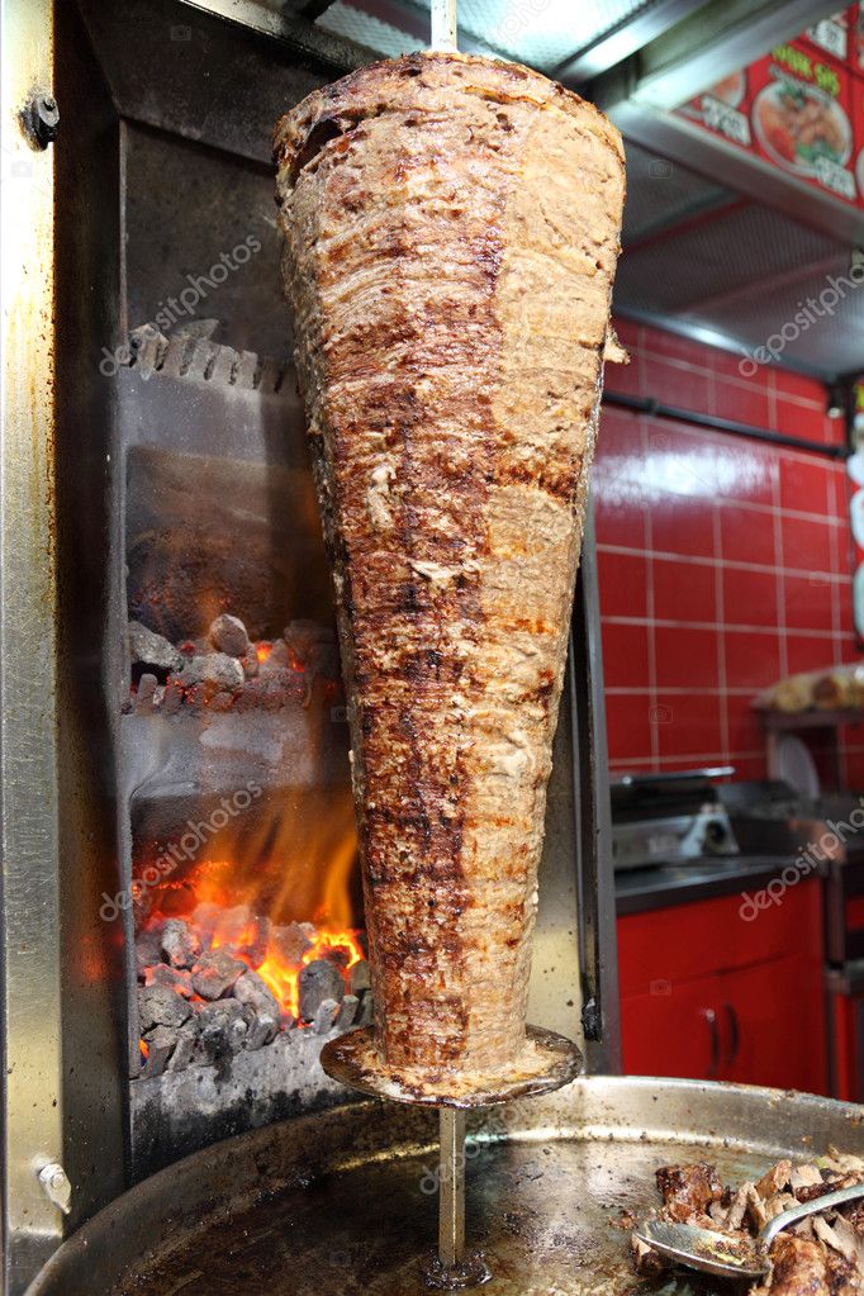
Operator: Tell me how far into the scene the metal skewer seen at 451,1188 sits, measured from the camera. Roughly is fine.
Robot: 133 centimeters
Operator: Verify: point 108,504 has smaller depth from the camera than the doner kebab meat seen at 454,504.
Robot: no
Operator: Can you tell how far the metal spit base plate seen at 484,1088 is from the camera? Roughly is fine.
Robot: 128 centimeters
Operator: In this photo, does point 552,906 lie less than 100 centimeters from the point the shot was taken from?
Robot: no
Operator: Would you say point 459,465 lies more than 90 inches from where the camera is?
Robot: no
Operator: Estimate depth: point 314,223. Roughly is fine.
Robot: 135 centimeters
